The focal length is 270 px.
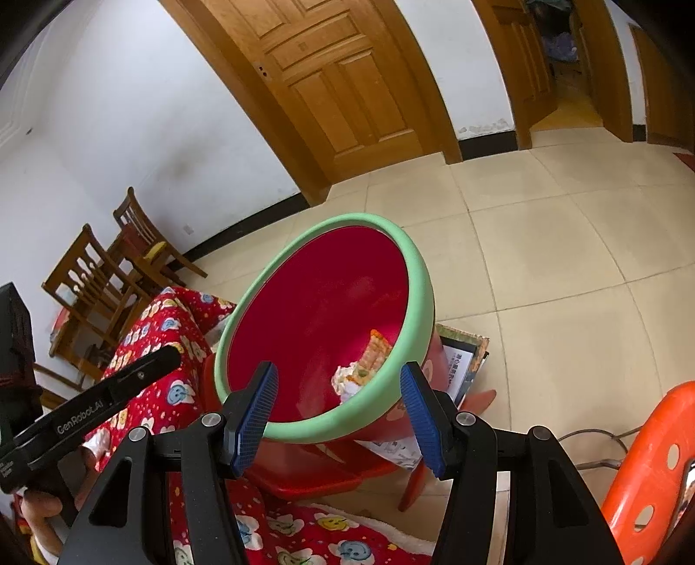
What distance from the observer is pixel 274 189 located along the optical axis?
63.73 inches

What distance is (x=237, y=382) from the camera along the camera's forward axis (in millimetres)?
276

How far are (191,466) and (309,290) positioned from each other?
1.078 ft

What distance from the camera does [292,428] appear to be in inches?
7.14

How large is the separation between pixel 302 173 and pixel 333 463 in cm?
156.4

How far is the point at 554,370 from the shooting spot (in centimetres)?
50.6

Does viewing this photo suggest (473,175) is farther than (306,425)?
Yes

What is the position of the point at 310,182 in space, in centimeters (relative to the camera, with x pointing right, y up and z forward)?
(-19.4, 72.0, 157.3)

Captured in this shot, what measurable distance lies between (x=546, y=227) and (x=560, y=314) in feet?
1.243

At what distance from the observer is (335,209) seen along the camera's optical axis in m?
1.507

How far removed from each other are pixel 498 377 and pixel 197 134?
6.359 feet

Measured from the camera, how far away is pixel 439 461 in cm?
6.3

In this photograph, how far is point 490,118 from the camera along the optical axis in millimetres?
999

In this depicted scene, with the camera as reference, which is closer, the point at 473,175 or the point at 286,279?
the point at 286,279

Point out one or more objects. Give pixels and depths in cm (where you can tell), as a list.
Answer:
- orange plastic chair (652, 469)
- red stool (313, 473): 26.2 cm

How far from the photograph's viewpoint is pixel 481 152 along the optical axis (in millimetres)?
1161

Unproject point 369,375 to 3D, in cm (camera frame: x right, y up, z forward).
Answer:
(4.3, -12.0, 40.0)
